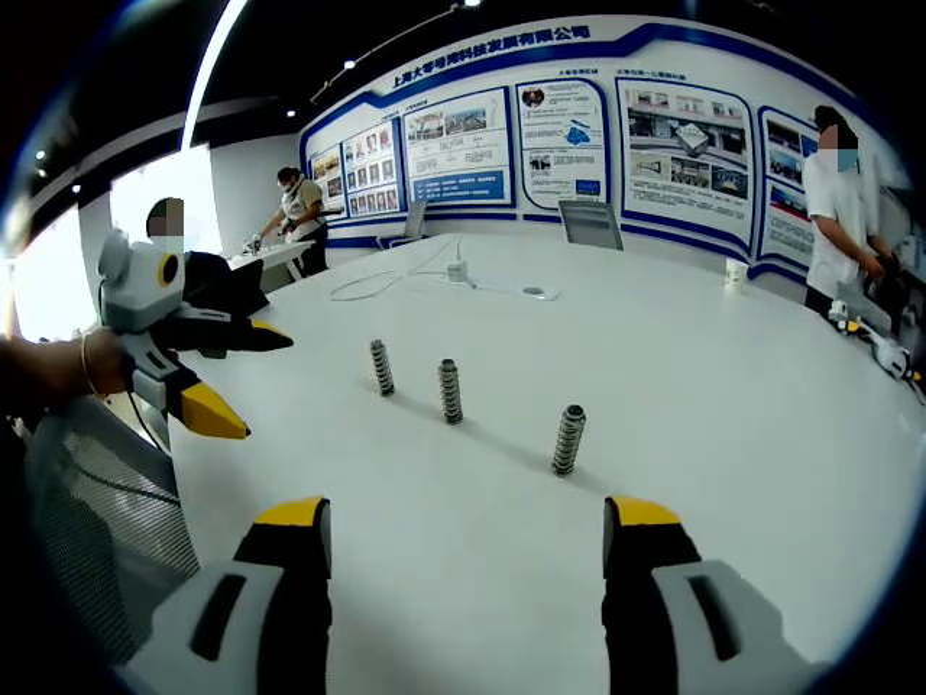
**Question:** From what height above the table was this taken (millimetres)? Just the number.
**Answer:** 180

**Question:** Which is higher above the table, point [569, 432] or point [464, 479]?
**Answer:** point [569, 432]

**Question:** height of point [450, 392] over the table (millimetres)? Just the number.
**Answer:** 32

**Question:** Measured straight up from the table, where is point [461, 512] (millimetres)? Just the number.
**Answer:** 0

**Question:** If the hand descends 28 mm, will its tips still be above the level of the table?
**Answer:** Yes.

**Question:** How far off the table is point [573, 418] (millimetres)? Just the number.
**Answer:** 55

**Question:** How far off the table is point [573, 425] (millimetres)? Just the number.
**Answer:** 49

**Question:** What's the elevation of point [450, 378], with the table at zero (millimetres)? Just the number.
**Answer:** 45

